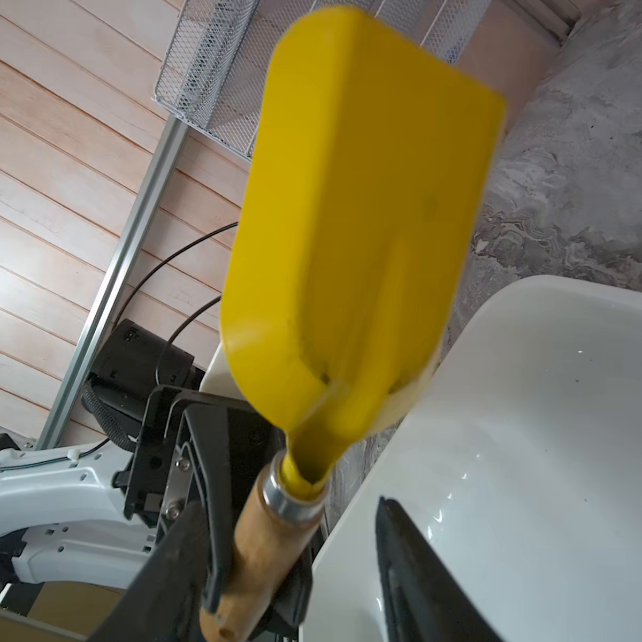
Question: left/right distance from the fingertips to the yellow shovel at (x=377, y=128)
Measure in m.
Answer: 0.013 m to the right

Question: On the wrist camera, does the arm need to shift up or down to be pointed dead at the yellow shovel at (x=377, y=128)?
Answer: Up

Question: Give me the depth of the yellow shovel at (x=377, y=128). Measure in m.
Answer: 0.059 m

